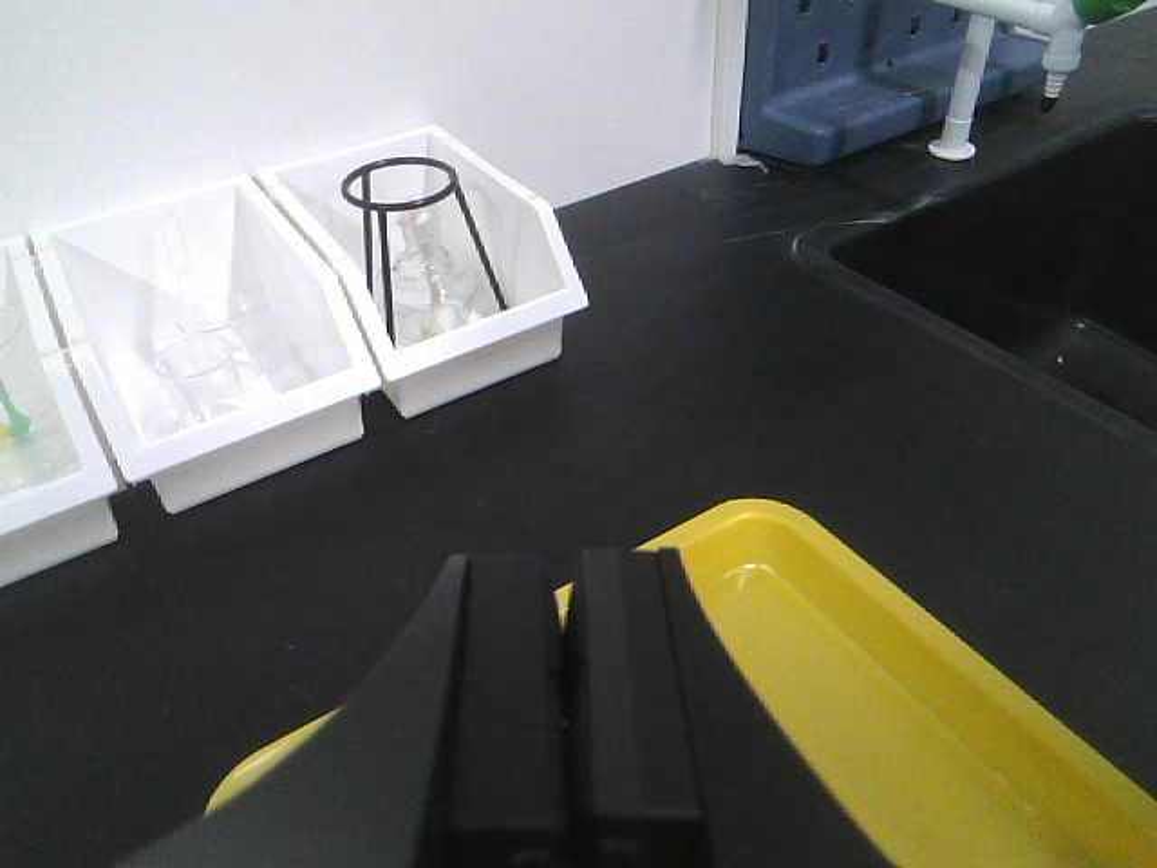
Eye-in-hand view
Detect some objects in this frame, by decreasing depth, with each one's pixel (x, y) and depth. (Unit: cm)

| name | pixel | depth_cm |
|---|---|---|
| black sink | [1051, 263] | 96.0 |
| blue plastic panel | [827, 80] | 91.8 |
| white plastic bin | [214, 351] | 66.5 |
| black metal ring stand | [355, 188] | 64.4 |
| white plastic bin | [525, 243] | 63.7 |
| yellow plastic tray | [940, 760] | 40.0 |

